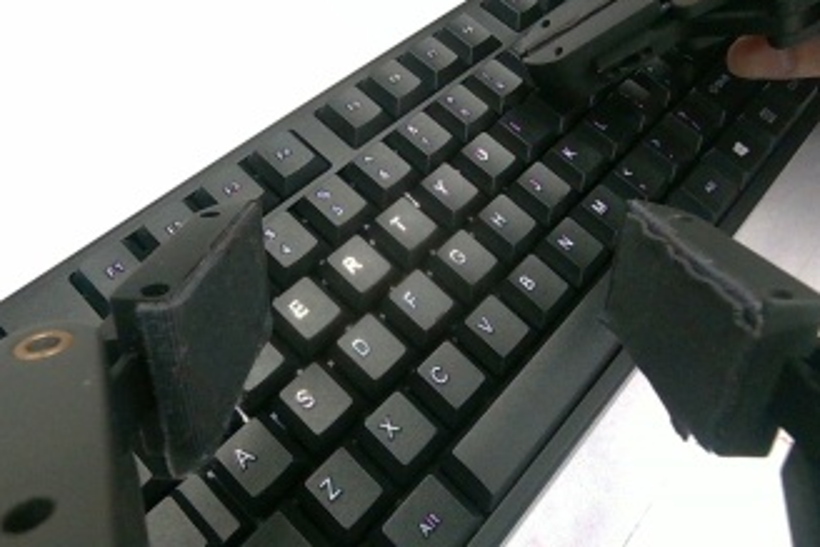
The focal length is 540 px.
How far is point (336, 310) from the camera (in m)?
0.139
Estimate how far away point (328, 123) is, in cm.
17.1
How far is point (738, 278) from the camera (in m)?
0.077
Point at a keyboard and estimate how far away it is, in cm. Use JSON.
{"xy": [443, 186], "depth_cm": 16.1}
